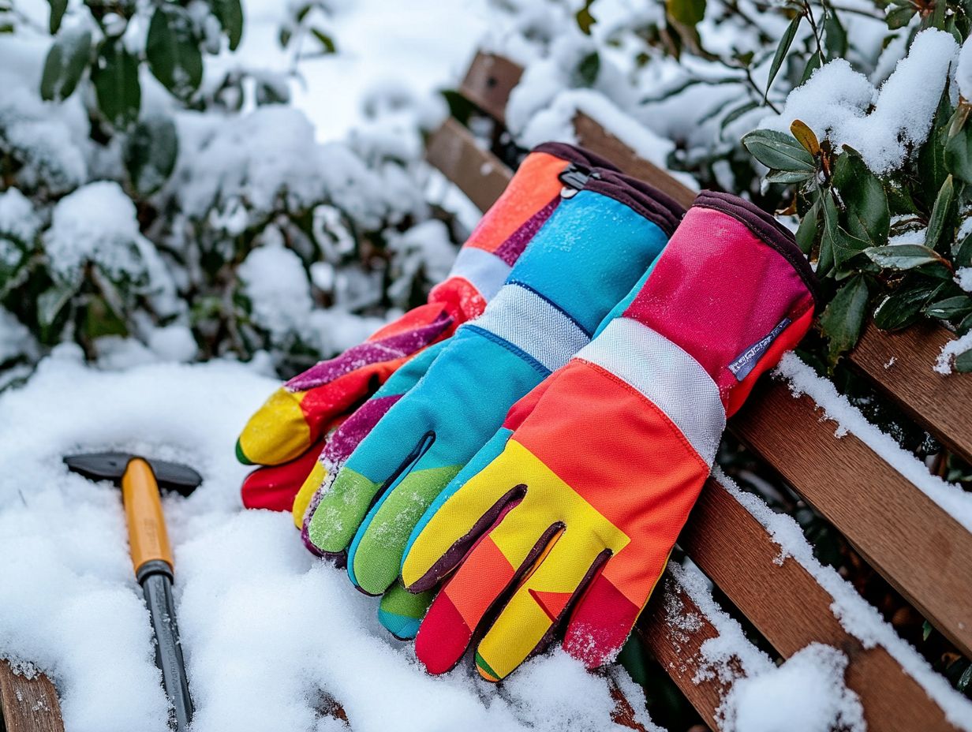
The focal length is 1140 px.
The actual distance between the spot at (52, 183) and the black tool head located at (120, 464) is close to twenty-five centimetres.
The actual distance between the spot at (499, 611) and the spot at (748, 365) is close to sixteen centimetres.
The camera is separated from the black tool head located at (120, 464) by sixty-three centimetres.
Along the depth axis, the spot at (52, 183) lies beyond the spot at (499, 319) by twenty-one centimetres.
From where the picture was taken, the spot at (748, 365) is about fifty-two centimetres away.
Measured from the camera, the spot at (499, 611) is fifty-two centimetres away.
